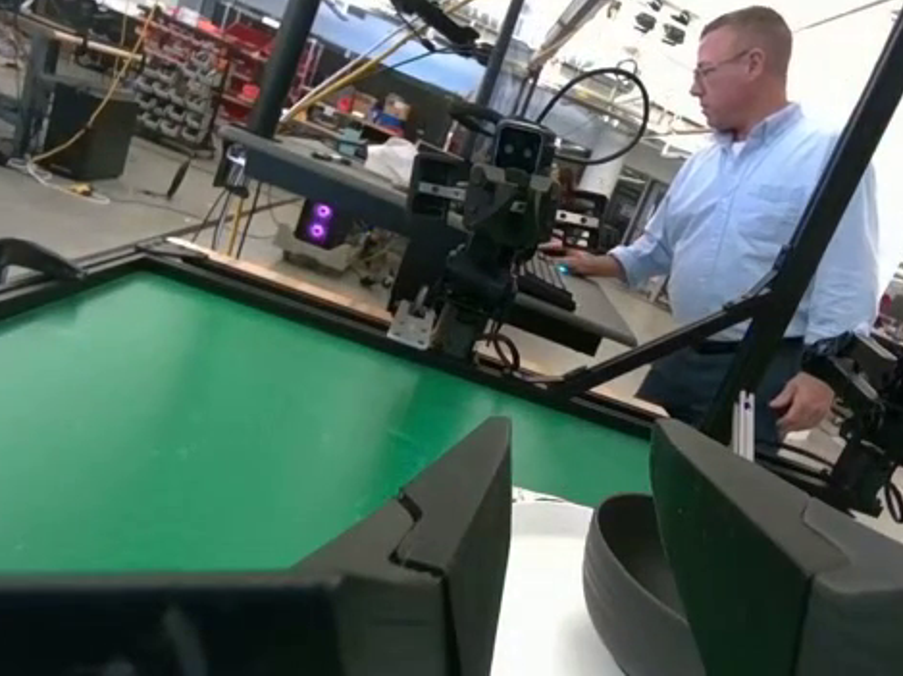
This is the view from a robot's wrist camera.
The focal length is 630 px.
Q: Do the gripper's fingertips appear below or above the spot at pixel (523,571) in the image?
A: Above.
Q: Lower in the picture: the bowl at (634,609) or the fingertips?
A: The bowl at (634,609).
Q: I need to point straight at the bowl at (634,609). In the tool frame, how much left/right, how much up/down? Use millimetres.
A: Right: 46 millimetres; down: 195 millimetres.
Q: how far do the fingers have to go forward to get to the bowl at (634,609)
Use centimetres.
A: About 16.5 centimetres.
